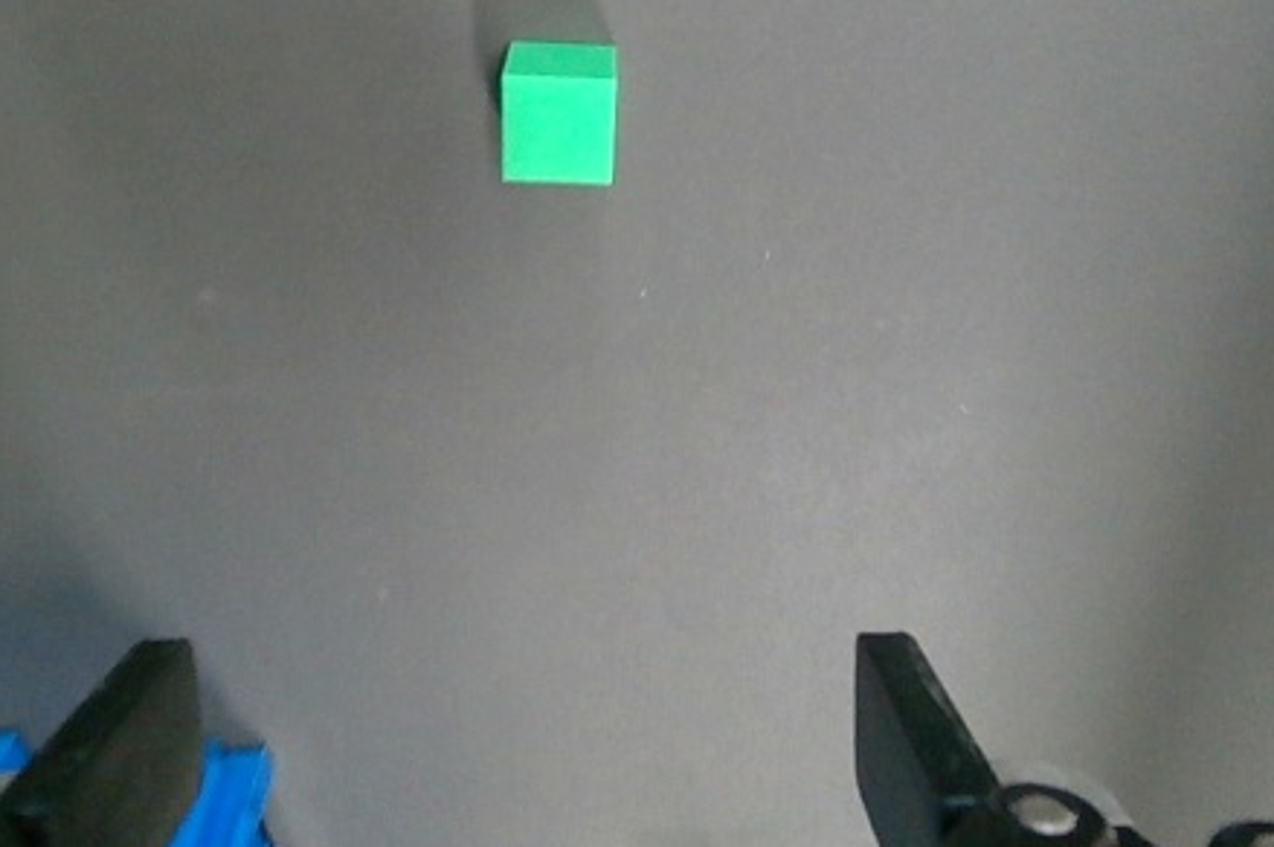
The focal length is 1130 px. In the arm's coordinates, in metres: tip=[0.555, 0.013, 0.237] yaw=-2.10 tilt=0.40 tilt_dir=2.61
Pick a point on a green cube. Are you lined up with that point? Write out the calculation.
Green cube: pixel (555, 82)
Where the gripper would land: (564, 166)
Error right in the image ≈ -0.001 m
Error up in the image ≈ 0.027 m
Image right, in the arm's axes = (cos(yaw), sin(yaw)) = (cos(-2.10), sin(-2.10)) = (-0.505, -0.863)
Image up, in the arm's axes = (-sin(yaw), cos(yaw)) = (0.863, -0.505)
Move = error right × image right + error up × image up = -0.001 × (-0.505, -0.863) + 0.027 × (0.863, -0.505) = (0.024, -0.013) m
Goal = tip + move = (0.555, 0.013) + (0.024, -0.013) = (0.579, 0.000) m
Length of the move = √(0.024² + (-0.013)²) = 0.027 m
Lined up (within 0.02 m)? 0.027 ≥ 0.02, so no
